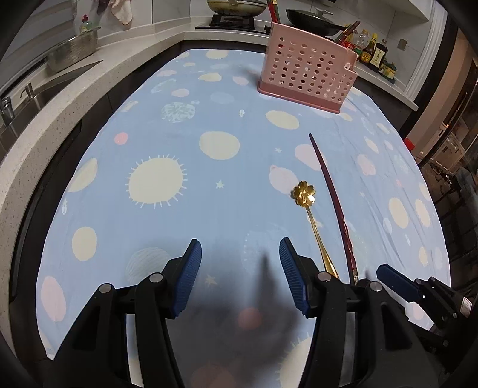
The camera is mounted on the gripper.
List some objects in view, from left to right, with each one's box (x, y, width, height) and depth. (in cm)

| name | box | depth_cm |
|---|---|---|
| pink plastic basket | [258, 23, 100, 90] | 25.6 |
| gold flower spoon | [292, 181, 47, 98] | 18.2 |

